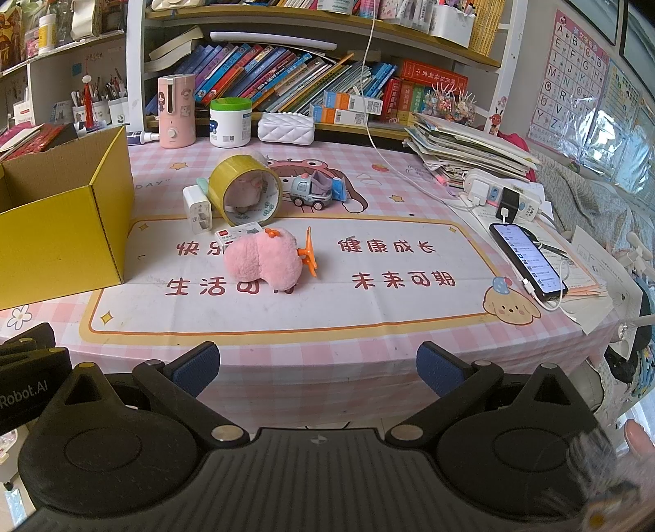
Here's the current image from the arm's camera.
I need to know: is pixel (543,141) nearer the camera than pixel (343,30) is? no
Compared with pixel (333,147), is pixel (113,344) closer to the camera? yes
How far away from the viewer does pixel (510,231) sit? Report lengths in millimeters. ~442 mm
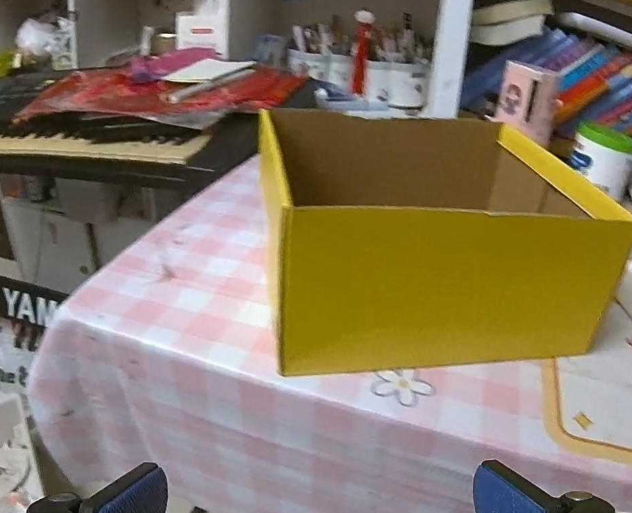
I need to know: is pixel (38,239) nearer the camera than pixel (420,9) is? no
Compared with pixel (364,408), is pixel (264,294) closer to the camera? no
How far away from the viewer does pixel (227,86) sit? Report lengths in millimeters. ~760 mm
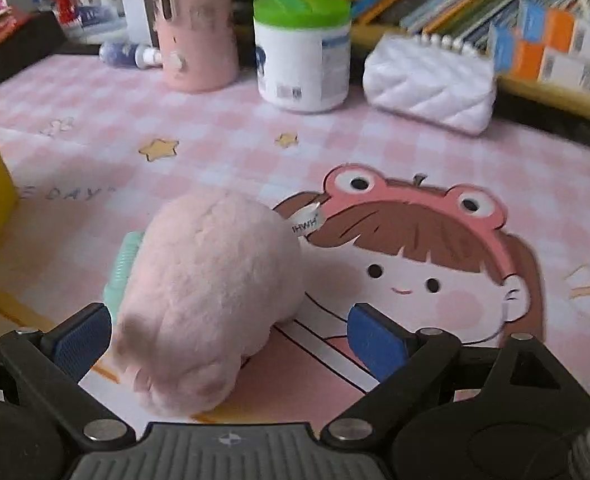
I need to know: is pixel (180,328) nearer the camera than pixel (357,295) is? yes
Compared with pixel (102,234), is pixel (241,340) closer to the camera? yes
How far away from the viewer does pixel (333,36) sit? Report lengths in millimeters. ~337 mm
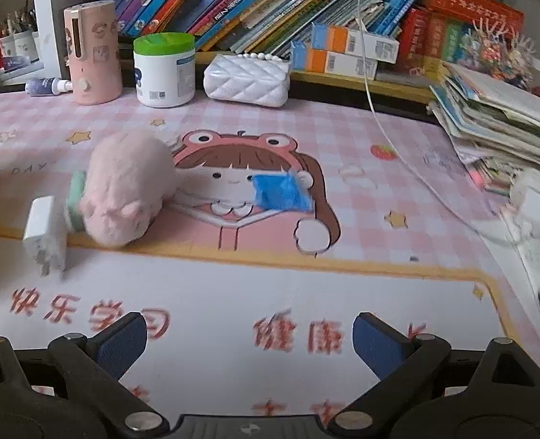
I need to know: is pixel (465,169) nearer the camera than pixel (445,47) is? yes
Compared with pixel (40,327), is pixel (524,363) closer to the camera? yes
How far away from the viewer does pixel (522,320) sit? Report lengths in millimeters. ~269 mm
